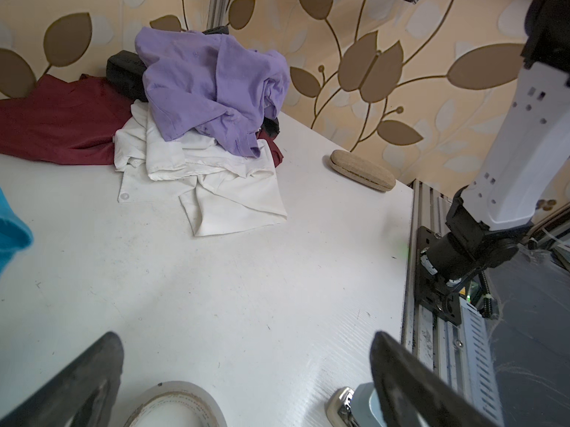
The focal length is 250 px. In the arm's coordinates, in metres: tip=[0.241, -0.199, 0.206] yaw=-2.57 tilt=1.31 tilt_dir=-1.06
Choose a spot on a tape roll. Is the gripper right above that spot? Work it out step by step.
Tape roll: at (170, 392)
Where the gripper would land: below the picture
Gap right in the picture ≈ -0.024 m
Gap up in the picture ≈ 0.018 m
Picture right, in the arm's axes = (cos(yaw), sin(yaw)) = (cos(-2.57), sin(-2.57)) = (-0.841, -0.541)
Picture up, in the arm's axes = (-sin(yaw), cos(yaw)) = (0.541, -0.841)
Move = gap right * picture right + gap up * picture up = -0.024 * (-0.841, -0.541) + 0.018 * (0.541, -0.841) = (0.030, -0.002) m
Target = tip + move = (0.241, -0.199) + (0.030, -0.002) = (0.271, -0.201) m
Distance to move = sqrt(0.030^2 + (-0.002)^2) = 0.030 m
Lined up (within 0.02 m)? 0.030 >= 0.02, so no
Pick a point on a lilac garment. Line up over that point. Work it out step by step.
Lilac garment: at (215, 86)
Where the gripper would land: below the picture
Gap right in the picture ≈ -0.039 m
Gap up in the picture ≈ 0.442 m
Picture right, in the arm's axes = (cos(yaw), sin(yaw)) = (cos(-2.57), sin(-2.57)) = (-0.841, -0.541)
Picture up, in the arm's axes = (-sin(yaw), cos(yaw)) = (0.541, -0.841)
Move = gap right * picture right + gap up * picture up = -0.039 * (-0.841, -0.541) + 0.442 * (0.541, -0.841) = (0.272, -0.351) m
Target = tip + move = (0.241, -0.199) + (0.272, -0.351) = (0.513, -0.550) m
Distance to move = sqrt(0.272^2 + (-0.351)^2) = 0.444 m
Lined up to begin with (within 0.02 m)? 0.444 >= 0.02, so no
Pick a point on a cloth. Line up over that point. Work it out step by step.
Cloth: at (224, 187)
Where the gripper would land: below the picture
Gap right in the picture ≈ 0.007 m
Gap up in the picture ≈ 0.292 m
Picture right, in the arm's axes = (cos(yaw), sin(yaw)) = (cos(-2.57), sin(-2.57)) = (-0.841, -0.541)
Picture up, in the arm's axes = (-sin(yaw), cos(yaw)) = (0.541, -0.841)
Move = gap right * picture right + gap up * picture up = 0.007 * (-0.841, -0.541) + 0.292 * (0.541, -0.841) = (0.152, -0.249) m
Target = tip + move = (0.241, -0.199) + (0.152, -0.249) = (0.393, -0.448) m
Distance to move = sqrt(0.152^2 + (-0.249)^2) = 0.292 m
Lined up to begin with (within 0.02 m)? 0.292 >= 0.02, so no
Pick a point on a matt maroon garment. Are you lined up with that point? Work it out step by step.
Matt maroon garment: at (59, 126)
Where the gripper would land: below the picture
Gap right in the picture ≈ -0.263 m
Gap up in the picture ≈ 0.331 m
Picture right, in the arm's axes = (cos(yaw), sin(yaw)) = (cos(-2.57), sin(-2.57)) = (-0.841, -0.541)
Picture up, in the arm's axes = (-sin(yaw), cos(yaw)) = (0.541, -0.841)
Move = gap right * picture right + gap up * picture up = -0.263 * (-0.841, -0.541) + 0.331 * (0.541, -0.841) = (0.400, -0.136) m
Target = tip + move = (0.241, -0.199) + (0.400, -0.136) = (0.641, -0.335) m
Distance to move = sqrt(0.400^2 + (-0.136)^2) = 0.422 m
Lined up (within 0.02 m)? 0.422 >= 0.02, so no
